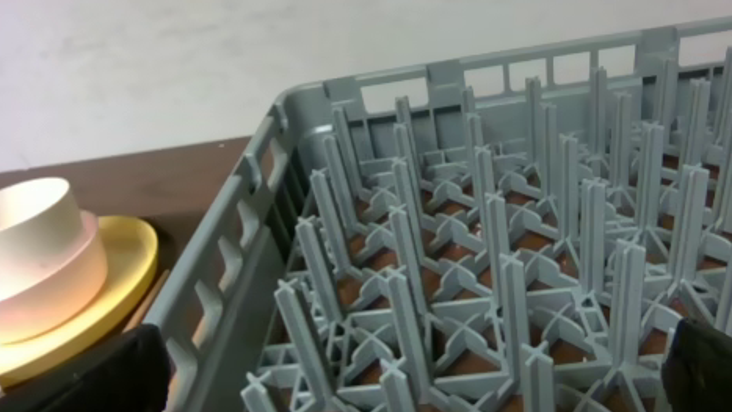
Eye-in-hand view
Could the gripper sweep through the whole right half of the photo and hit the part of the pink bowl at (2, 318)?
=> no
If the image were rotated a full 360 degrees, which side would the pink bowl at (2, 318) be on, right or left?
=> left
